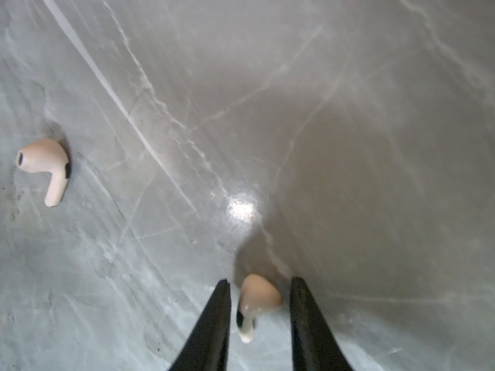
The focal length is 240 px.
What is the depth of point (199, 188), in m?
0.100
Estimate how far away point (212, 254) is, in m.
0.105
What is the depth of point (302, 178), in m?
0.089
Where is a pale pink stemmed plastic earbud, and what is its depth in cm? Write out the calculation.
Location: (43, 156)
Edge pixels: (30, 144), (64, 190)
Size in pixels = sqrt((64 - 30)^2 + (190 - 144)^2) = 57 px
Real size: about 2.5 cm
Depth = focal length * real size / size in pixels = 240 * 2.5 / 57 = 10.5 cm
